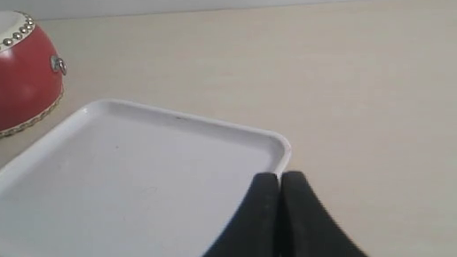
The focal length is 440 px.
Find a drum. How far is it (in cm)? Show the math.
Pixel: (27, 67)
Endpoints: (28, 15), (28, 126)
Span in the image = 126 − 15 = 111 px
Physical span ≈ 12.2 cm
Distance = focal length × physical span ÷ span in the image = 440 × 12.2 ÷ 111 = 48.4 cm
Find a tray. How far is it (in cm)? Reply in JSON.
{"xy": [108, 209], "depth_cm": 37.0}
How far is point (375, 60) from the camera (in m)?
0.529
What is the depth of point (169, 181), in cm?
39.0
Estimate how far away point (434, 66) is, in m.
0.505
